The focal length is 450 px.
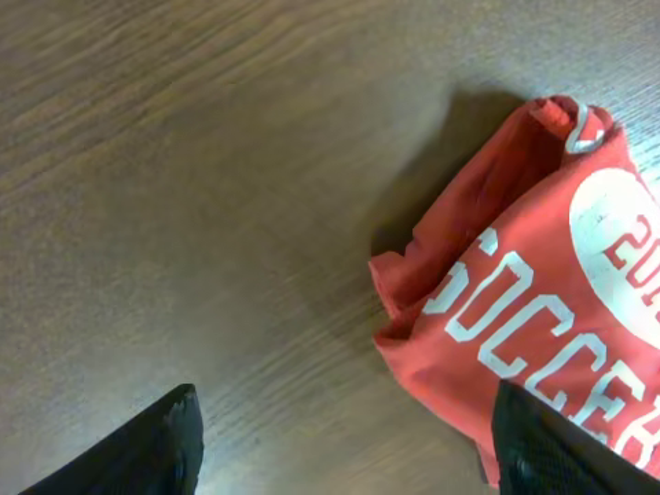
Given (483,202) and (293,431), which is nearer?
(483,202)

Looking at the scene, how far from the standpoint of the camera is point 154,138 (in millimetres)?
211

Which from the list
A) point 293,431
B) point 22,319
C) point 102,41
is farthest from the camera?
point 293,431

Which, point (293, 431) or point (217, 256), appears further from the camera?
point (293, 431)

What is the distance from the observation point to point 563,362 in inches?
9.08

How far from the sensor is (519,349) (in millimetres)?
225

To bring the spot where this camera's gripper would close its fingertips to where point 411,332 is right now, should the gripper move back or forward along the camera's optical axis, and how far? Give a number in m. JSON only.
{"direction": "forward", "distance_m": 0.128}

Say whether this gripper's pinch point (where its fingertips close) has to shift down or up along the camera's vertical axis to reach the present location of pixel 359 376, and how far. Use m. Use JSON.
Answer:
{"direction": "down", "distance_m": 0.041}

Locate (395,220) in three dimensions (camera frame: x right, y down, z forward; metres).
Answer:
(0.035, -0.014, 0.240)

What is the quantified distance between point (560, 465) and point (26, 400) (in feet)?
0.839

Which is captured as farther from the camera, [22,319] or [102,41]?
[22,319]

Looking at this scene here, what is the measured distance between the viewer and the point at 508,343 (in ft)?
0.733

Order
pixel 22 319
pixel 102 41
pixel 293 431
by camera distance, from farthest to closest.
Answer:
1. pixel 293 431
2. pixel 22 319
3. pixel 102 41

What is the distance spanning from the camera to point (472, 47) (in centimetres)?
22.4

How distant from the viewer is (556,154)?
0.222m

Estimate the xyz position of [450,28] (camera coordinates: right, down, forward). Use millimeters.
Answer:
(60, -110, 220)

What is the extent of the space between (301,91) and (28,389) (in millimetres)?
203

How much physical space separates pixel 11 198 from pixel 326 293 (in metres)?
0.155

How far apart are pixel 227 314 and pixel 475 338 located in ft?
0.420

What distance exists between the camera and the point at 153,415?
79mm

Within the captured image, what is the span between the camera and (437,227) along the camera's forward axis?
0.231 meters

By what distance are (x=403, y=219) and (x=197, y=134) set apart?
11.3 cm

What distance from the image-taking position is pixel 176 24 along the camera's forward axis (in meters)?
0.201

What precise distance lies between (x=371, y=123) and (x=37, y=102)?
152mm

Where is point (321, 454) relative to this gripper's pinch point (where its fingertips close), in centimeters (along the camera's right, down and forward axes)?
(-0.9, 9.1, 17.4)

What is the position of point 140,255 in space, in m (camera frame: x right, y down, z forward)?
(-0.093, 0.004, 0.224)

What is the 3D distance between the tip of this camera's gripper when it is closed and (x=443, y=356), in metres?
0.141
